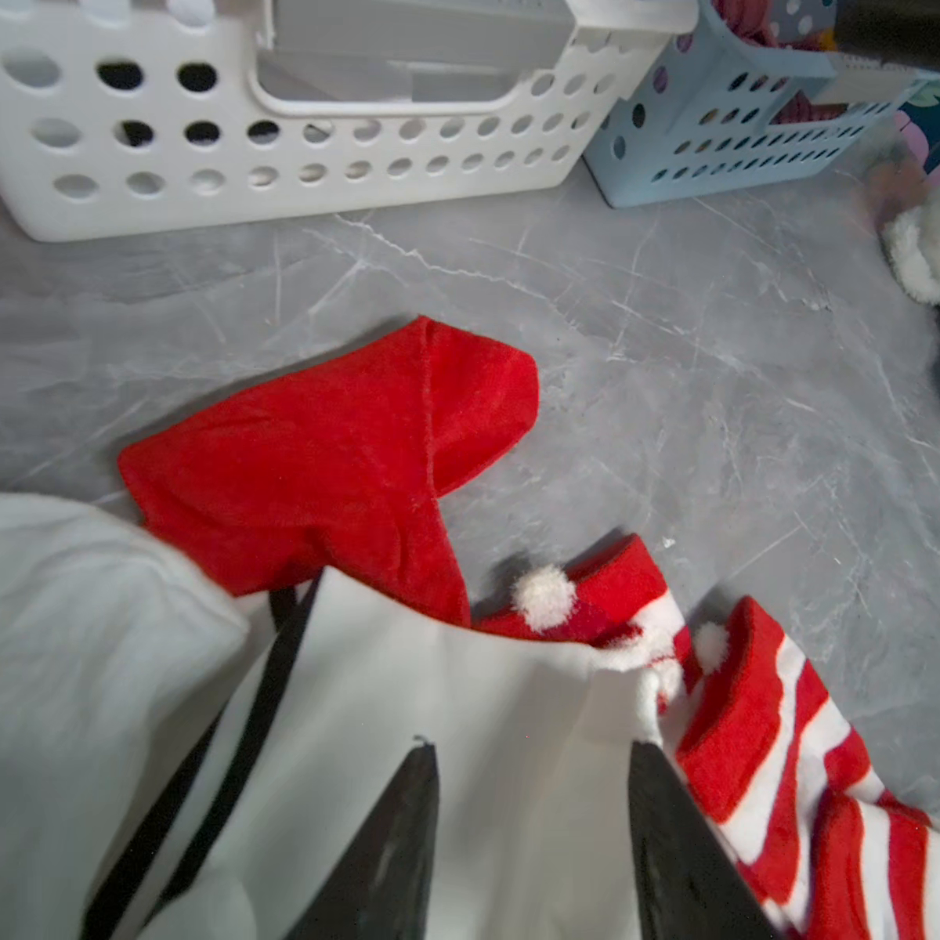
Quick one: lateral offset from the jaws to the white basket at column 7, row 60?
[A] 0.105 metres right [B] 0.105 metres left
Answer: B
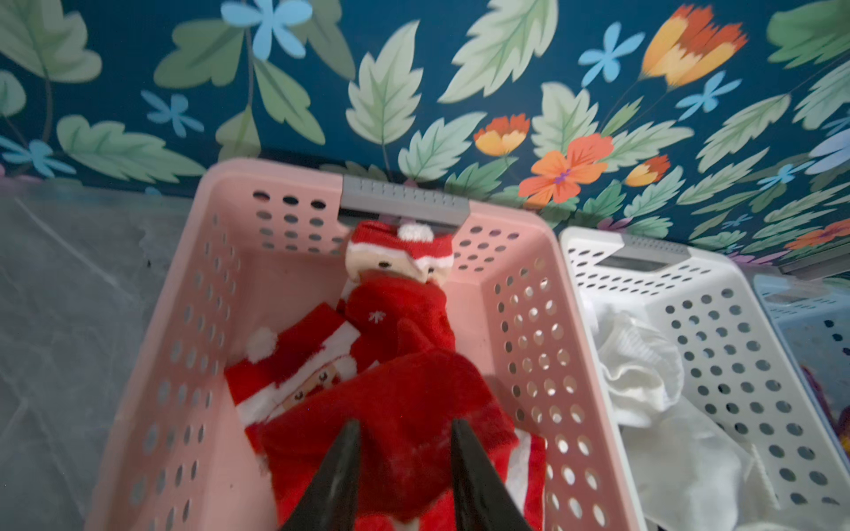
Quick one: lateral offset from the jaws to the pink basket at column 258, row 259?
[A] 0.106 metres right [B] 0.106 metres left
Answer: B
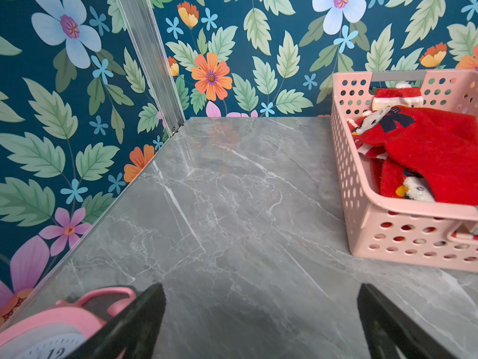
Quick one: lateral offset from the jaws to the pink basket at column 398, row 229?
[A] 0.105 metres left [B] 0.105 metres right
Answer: B
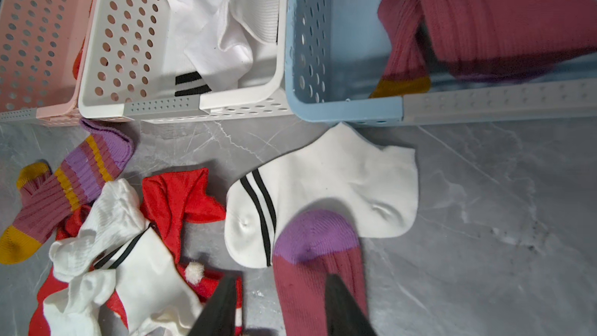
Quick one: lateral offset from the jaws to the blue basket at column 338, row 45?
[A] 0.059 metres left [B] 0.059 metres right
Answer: B
